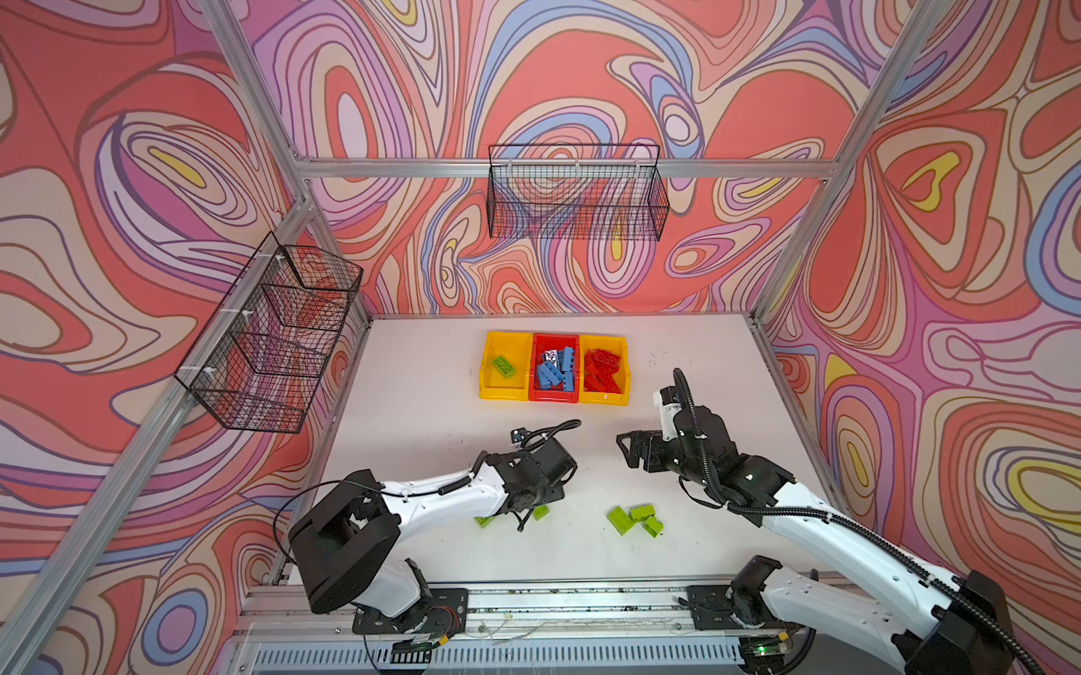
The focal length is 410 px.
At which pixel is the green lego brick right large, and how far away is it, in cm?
(618, 517), 84.6 cm
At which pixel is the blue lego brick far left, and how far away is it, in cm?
(549, 374), 103.8 cm
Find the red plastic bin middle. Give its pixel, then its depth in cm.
(541, 342), 106.9 cm
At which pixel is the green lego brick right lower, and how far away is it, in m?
(652, 525), 0.825 m
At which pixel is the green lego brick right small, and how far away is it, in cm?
(637, 513), 84.2 cm
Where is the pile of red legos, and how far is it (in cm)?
(601, 365), 108.7 cm
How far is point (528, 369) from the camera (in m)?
1.02
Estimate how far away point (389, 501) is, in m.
0.46
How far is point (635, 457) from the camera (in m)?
0.71
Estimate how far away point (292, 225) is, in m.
0.90
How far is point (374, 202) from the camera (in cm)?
101.0
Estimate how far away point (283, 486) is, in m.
0.88
